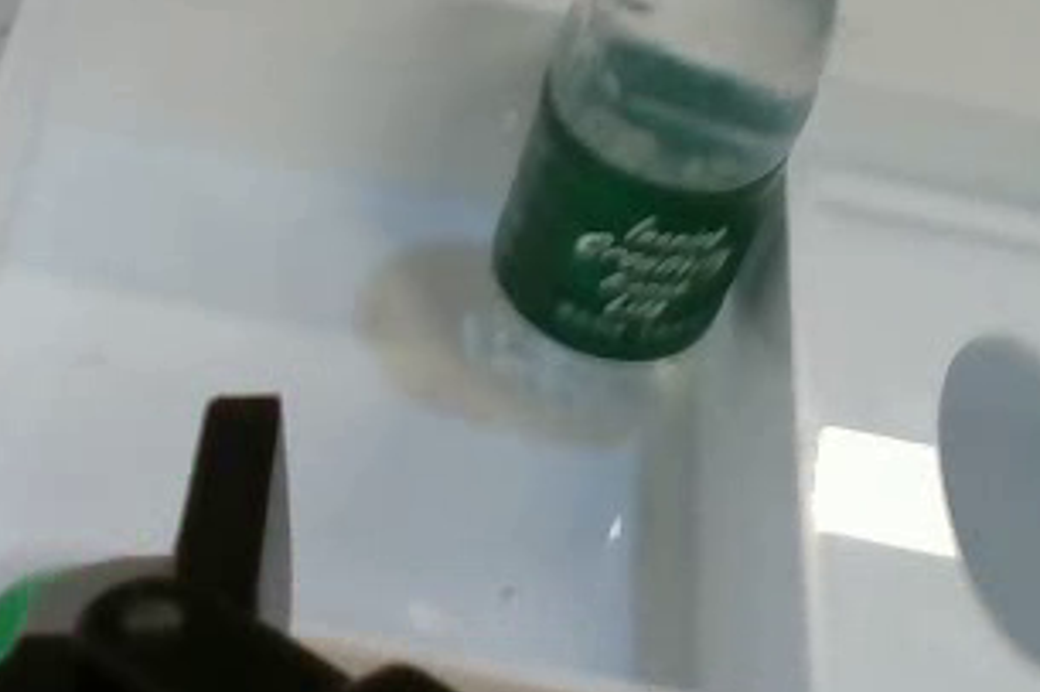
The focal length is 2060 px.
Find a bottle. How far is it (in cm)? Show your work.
Position in the image: (690, 49)
Endpoints: (572, 8), (814, 89)
Apparent span = sqrt((814 - 572)**2 + (89 - 8)**2) = 255 px
Real span ~ 5.7 cm
Distance = focal length * real span / apparent span = 2060 * 5.7 / 255 = 46.0 cm
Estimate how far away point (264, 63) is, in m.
0.557
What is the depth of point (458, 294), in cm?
56.6
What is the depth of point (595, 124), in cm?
47.1
